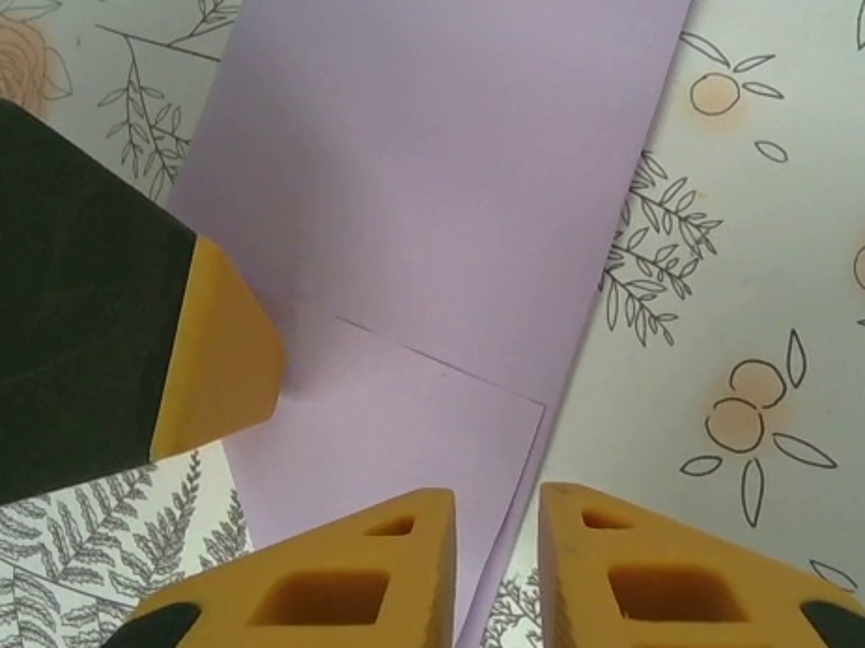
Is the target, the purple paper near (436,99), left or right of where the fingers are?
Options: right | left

left

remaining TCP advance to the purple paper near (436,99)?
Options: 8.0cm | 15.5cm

8.0cm

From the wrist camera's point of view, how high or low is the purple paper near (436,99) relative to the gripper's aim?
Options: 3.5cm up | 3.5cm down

3.5cm up

